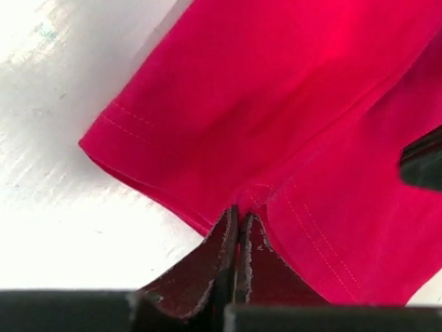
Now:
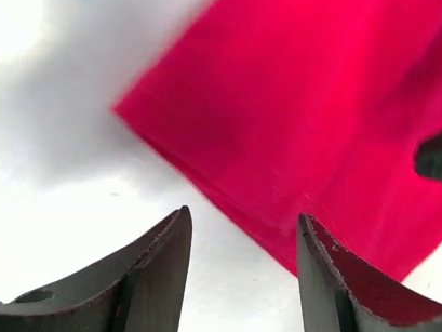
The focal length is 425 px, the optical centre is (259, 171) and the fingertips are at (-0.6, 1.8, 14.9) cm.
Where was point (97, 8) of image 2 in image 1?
[61, 44]
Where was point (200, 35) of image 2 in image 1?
[168, 51]
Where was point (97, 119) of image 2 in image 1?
[69, 158]
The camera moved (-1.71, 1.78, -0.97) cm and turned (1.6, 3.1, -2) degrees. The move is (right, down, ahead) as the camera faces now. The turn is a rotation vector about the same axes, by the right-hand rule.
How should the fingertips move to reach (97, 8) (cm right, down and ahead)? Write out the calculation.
Match in image 1: (61, 44)
Lens distortion: small
With the camera's turn undone = (61, 44) rotated by (-1.6, -3.1, 2) degrees = (39, 46)
Disparity in x = 39 - 97 = -58 px
Pixels from centre = 39 - 259 = -220 px
Depth = (focal length · move right - pixels from centre · move ahead) / disparity = (425 · (-1.71) - (-220) · (-0.97)) / (-58) = (-726.75 - 213.4) / (-58) = -940.15 / (-58) = 16.2 cm
Right of the camera ≈ -6.3 cm
Down from the camera ≈ -6.3 cm
Offset = (right, down, depth) - fingertips = (-6.3, -6.3, 16.2) - (-0.6, 1.8, 14.9) = (-5.7, -8.1, 1.3) cm
Would the fingertips close on that exact spot? no
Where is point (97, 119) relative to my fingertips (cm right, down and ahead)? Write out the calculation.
Match in image 1: (69, 158)
Lens distortion: small
With the camera's turn undone = (69, 158) rotated by (-1.6, -3.1, 2) degrees = (41, 162)
Disparity in x = 41 - 97 = -56 px
Pixels from centre = 41 - 259 = -218 px
Depth = (focal length · move right - pixels from centre · move ahead) / disparity = (425 · (-1.71) - (-218) · (-0.97)) / (-56) = (-726.75 - 211.46) / (-56) = -938.21 / (-56) = 16.8 cm
Right of the camera = (x - centre x) · depth / focal length = (97 - 259) · 16.8 / 425 = -6.4 cm
Down from the camera = (y - centre y) · depth / focal length = (119 - 171) · 16.8 / 425 = -2.1 cm
Offset = (right, down, depth) - fingertips = (-6.4, -2.1, 16.8) - (-0.6, 1.8, 14.9) = (-5.8, -3.9, 1.9) cm
Would the fingertips close on that exact spot? no
